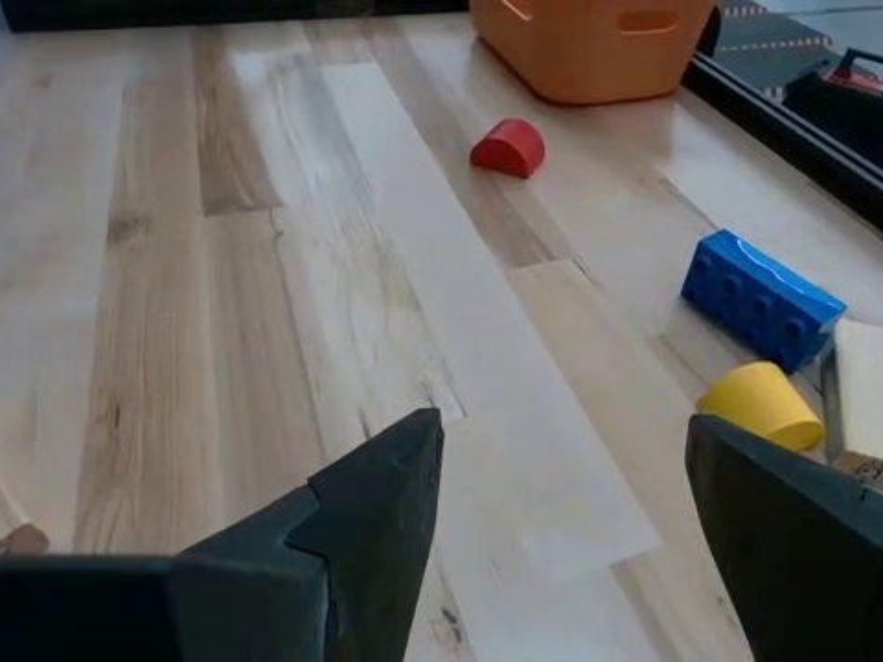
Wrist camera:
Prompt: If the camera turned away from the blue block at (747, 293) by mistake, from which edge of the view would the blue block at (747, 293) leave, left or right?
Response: right

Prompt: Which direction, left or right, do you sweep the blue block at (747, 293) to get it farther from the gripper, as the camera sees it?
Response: right

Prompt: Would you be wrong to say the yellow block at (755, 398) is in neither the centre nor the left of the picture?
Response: no

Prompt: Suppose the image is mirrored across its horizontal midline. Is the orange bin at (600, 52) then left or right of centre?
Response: right

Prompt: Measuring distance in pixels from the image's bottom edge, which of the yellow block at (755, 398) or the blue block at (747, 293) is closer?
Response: the yellow block

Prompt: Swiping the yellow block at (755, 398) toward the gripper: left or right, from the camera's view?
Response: left

